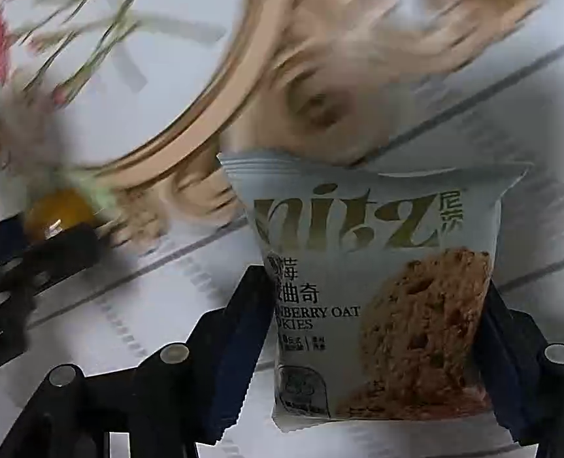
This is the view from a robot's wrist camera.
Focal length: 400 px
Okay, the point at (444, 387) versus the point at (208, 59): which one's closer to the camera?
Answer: point at (444, 387)
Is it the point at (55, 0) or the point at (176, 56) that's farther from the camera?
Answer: point at (55, 0)
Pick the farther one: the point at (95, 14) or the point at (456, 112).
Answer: point at (95, 14)
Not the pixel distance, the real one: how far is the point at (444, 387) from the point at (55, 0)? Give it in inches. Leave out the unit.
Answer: 10.3
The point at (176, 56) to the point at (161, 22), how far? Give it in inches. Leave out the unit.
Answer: 0.8
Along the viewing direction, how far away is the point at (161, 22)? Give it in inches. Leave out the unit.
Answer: 6.0
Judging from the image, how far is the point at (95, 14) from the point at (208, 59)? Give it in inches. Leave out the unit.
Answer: 3.2
